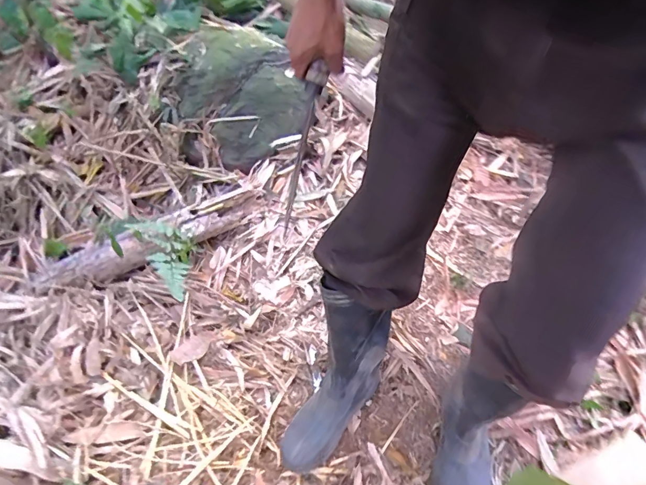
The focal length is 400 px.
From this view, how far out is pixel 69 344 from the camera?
3.039ft

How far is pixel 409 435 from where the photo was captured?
809 millimetres

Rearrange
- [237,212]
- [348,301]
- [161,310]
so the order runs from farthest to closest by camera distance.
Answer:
[237,212]
[161,310]
[348,301]

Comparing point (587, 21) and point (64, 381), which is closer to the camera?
point (587, 21)

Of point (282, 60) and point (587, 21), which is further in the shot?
point (282, 60)

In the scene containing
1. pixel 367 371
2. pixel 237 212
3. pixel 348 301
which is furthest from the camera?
pixel 237 212

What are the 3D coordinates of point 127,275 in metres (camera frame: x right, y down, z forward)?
(-0.514, 0.088, 1.074)

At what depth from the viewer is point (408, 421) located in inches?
32.43

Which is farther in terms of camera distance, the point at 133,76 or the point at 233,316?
the point at 133,76

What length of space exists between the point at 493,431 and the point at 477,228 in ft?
1.802

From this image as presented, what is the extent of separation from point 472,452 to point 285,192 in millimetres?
818

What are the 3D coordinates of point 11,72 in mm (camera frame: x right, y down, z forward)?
(-1211, -660, 1596)

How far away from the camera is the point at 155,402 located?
2.893 ft

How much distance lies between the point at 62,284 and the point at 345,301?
0.772 m

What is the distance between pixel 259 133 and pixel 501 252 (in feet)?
2.586

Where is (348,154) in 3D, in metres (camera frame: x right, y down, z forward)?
(0.081, -0.281, 1.299)

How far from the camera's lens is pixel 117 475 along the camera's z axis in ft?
2.612

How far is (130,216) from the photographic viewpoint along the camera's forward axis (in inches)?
50.17

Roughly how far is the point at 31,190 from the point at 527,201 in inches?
60.67

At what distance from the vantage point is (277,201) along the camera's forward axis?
1.195 meters

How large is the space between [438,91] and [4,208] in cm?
153.8

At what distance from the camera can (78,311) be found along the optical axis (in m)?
0.980

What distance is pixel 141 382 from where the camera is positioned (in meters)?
0.919
